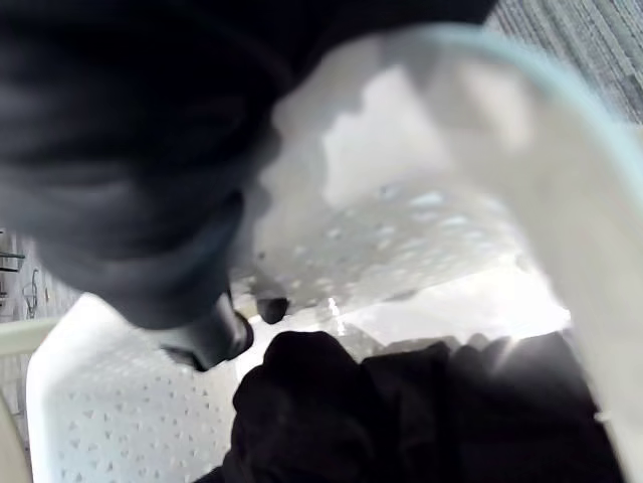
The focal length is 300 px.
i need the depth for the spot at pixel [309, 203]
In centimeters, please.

The depth is 8.2cm.

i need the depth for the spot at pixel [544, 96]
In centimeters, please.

The depth is 6.3cm.

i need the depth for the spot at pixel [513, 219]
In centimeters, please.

The depth is 9.6cm.

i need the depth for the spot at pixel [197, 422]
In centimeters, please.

The depth is 25.9cm.

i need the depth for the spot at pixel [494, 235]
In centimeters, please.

The depth is 12.8cm.

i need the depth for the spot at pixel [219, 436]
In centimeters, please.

The depth is 26.3cm.

